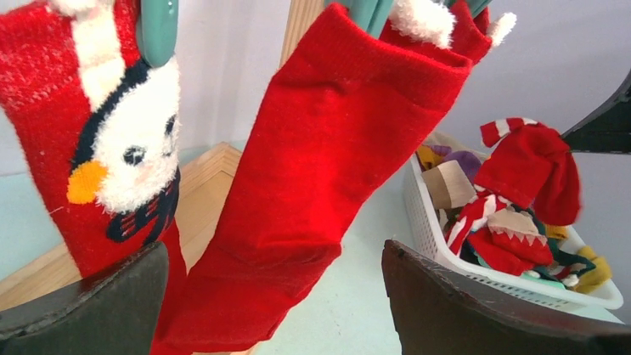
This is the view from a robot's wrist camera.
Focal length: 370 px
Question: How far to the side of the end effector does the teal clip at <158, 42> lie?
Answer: Maybe 28 mm to the left.

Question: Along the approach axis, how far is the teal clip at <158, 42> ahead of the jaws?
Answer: Roughly 6 mm.

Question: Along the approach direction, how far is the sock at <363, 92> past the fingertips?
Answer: The sock at <363, 92>: 27 mm.

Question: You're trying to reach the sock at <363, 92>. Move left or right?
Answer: Right!

